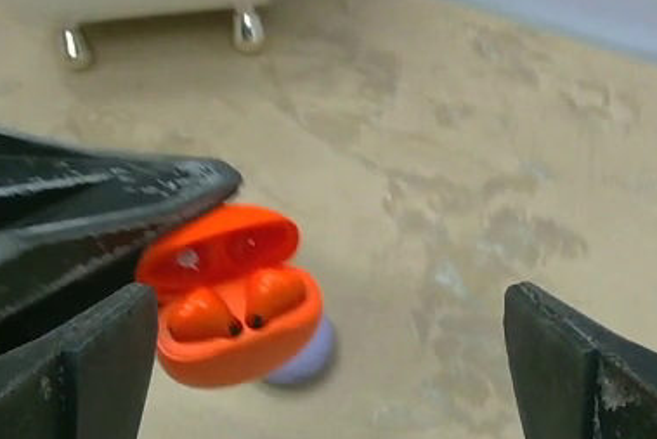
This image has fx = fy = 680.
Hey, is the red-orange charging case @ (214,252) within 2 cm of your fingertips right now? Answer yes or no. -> no
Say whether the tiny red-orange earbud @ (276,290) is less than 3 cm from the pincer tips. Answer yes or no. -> no
